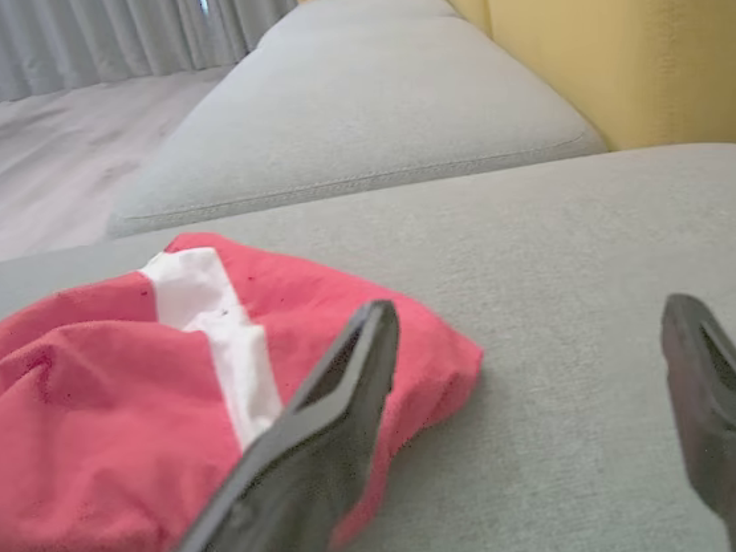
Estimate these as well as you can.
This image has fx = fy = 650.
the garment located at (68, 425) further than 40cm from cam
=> No
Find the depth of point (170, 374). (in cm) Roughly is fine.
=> ~26cm
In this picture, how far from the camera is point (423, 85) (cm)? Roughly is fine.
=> ~86cm
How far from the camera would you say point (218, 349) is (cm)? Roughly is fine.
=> ~27cm
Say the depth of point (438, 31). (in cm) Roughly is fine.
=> ~132cm
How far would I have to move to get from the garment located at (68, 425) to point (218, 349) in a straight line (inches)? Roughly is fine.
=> ~2in
